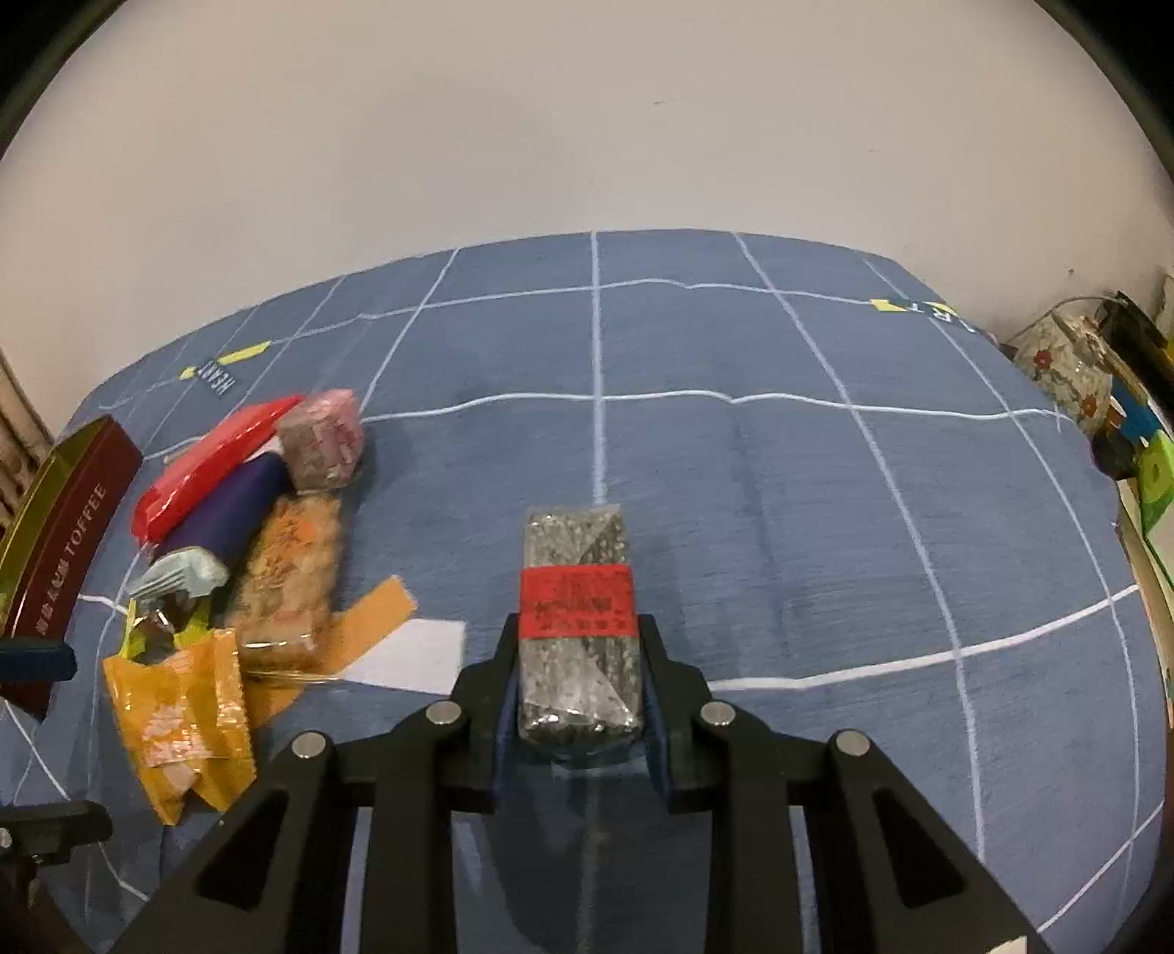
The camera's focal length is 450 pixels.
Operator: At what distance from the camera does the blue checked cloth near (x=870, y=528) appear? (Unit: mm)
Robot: approx. 143 millimetres
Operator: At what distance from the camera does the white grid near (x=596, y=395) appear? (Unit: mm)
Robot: approx. 200 millimetres
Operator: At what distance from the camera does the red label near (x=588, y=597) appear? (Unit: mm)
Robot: approx. 99 millimetres
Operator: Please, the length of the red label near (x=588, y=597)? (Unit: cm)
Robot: approx. 2.5 centimetres
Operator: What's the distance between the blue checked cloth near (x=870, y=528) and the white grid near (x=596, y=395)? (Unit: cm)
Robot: approx. 12.9 centimetres
